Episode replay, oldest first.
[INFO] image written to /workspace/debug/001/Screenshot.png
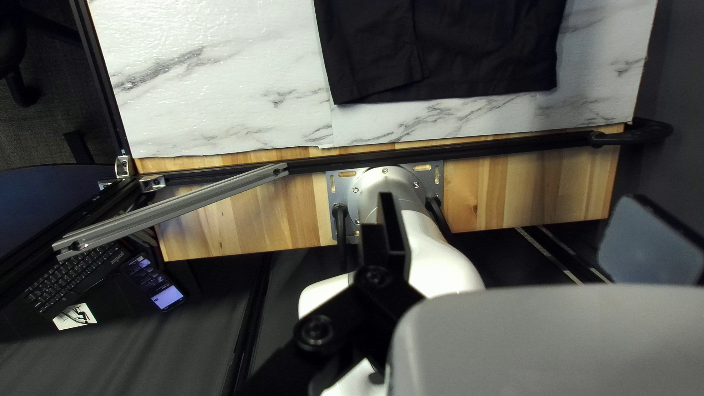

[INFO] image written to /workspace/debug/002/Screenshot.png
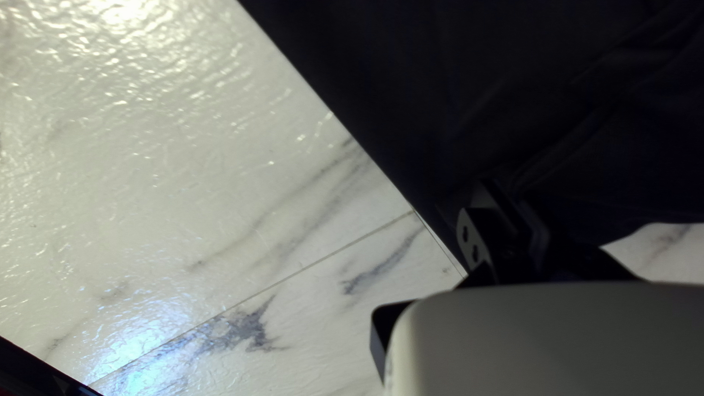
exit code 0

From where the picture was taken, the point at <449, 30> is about 16.4cm away.
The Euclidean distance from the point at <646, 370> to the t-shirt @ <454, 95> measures 13.8cm.
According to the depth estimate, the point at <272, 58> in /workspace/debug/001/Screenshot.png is 54.1cm from the camera.
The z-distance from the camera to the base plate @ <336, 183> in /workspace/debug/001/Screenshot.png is 61.4cm.
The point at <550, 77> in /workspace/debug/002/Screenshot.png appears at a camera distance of 17.3cm.
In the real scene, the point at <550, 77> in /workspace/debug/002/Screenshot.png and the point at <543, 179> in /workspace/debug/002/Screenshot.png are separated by 4.9cm, point to point.
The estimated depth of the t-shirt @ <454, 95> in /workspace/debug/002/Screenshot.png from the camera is 17.8cm.
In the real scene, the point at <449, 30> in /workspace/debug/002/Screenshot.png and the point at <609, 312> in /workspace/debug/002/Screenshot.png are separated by 13.0cm, point to point.
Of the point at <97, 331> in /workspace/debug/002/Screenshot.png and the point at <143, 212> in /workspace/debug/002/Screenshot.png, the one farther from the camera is the point at <97, 331> in /workspace/debug/002/Screenshot.png.
